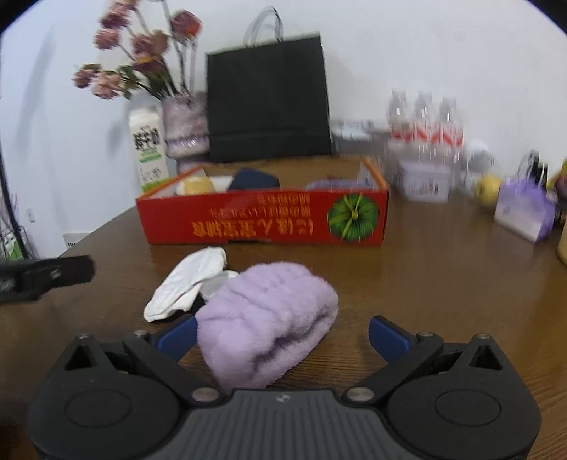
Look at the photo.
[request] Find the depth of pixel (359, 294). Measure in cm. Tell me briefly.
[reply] In this image, the depth of pixel (359, 294) is roughly 23.2 cm.
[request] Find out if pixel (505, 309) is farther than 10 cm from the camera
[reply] Yep
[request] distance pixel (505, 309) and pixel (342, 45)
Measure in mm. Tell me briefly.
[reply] Measured in 3D, the distance from pixel (505, 309) to pixel (342, 45) is 596 mm.
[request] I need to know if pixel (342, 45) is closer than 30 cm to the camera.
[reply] Nope
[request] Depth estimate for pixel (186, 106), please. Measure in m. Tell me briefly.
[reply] The distance from the camera to pixel (186, 106) is 0.478 m.
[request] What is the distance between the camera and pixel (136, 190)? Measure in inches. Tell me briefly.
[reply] Looking through the camera, pixel (136, 190) is about 29.7 in away.
